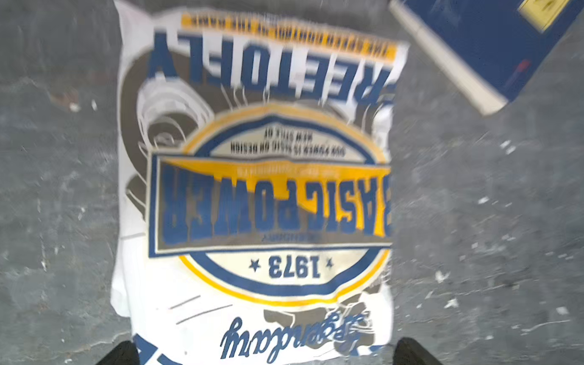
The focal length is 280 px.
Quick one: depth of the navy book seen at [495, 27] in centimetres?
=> 27.0 cm
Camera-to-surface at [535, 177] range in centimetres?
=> 28.6 cm
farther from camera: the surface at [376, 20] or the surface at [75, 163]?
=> The surface at [376, 20]
